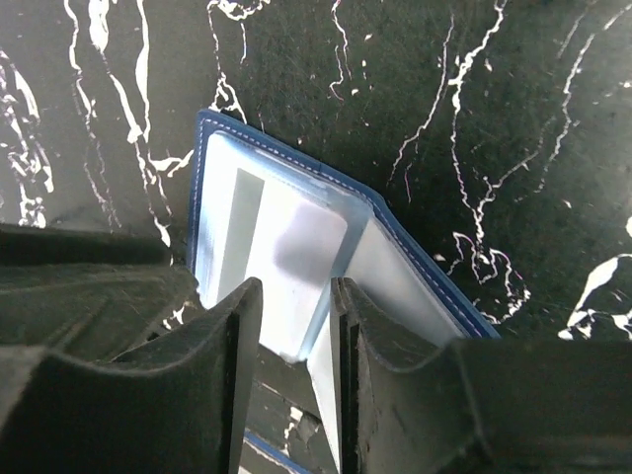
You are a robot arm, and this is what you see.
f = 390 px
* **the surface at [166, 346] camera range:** 7.9 cm
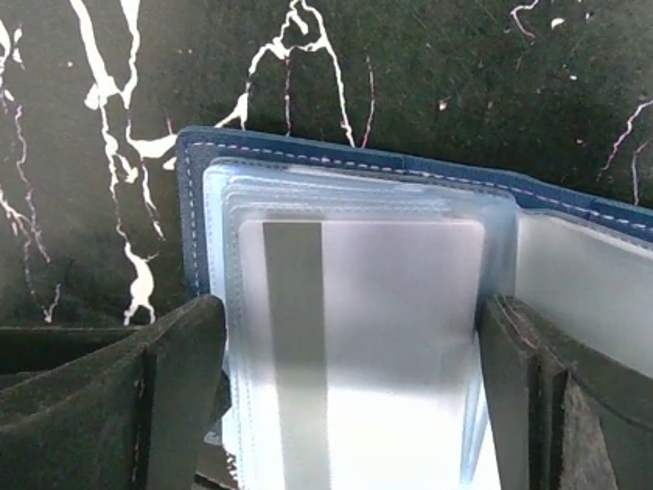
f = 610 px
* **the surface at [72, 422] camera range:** 7.7 cm
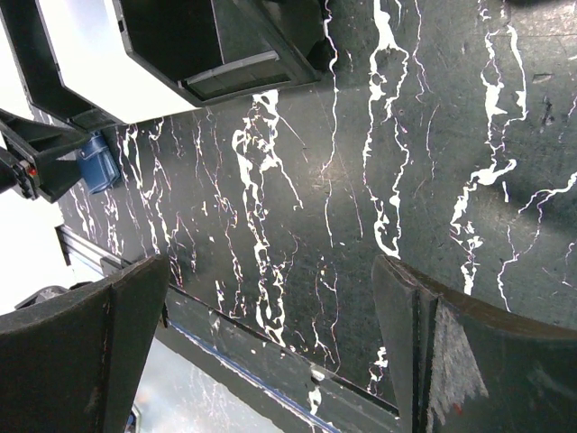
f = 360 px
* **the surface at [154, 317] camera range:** 13.1 cm
